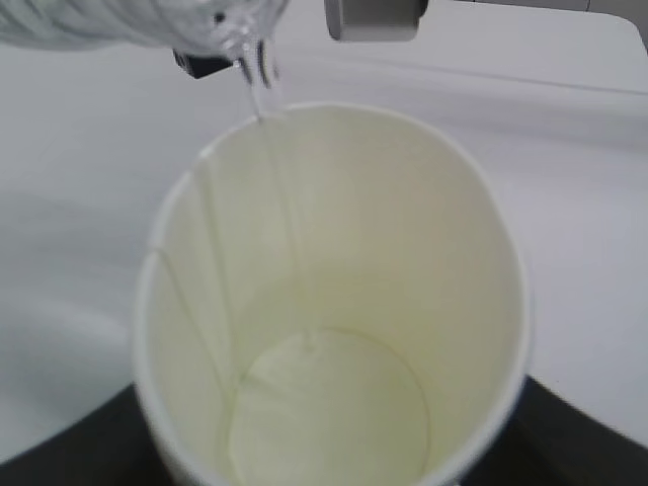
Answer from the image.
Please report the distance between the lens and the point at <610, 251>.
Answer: It's about 23.6 centimetres away.
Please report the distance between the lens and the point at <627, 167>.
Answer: It's about 28.1 centimetres away.
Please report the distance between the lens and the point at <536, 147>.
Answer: It's about 29.9 centimetres away.
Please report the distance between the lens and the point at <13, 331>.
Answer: It's about 21.3 centimetres away.
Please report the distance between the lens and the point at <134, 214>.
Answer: It's about 26.6 centimetres away.
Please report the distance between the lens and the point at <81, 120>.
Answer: It's about 33.8 centimetres away.
